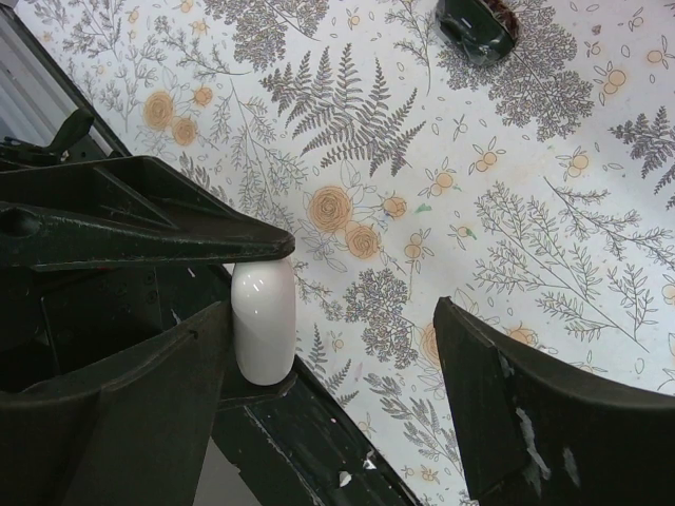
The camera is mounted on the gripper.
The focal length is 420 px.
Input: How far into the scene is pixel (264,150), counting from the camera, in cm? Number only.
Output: 37.9
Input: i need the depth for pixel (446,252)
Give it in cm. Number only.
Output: 32.5
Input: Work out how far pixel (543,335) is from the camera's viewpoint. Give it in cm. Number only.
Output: 30.3
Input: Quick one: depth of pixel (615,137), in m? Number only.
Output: 0.283
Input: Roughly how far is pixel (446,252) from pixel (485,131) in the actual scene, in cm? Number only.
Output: 9.6
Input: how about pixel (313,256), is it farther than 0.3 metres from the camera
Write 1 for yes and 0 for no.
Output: 1
